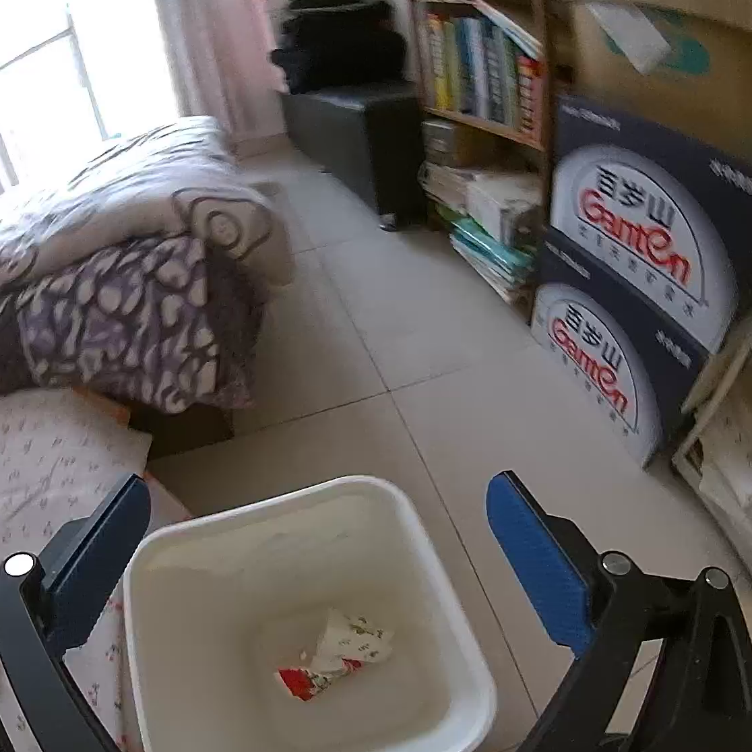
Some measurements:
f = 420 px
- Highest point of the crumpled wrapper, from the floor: 7.7 cm
